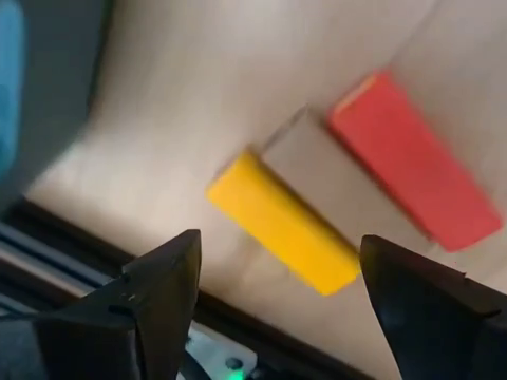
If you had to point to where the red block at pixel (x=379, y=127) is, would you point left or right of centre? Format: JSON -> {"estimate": "right"}
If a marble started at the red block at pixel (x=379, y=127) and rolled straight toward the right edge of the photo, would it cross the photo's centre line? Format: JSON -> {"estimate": "no"}
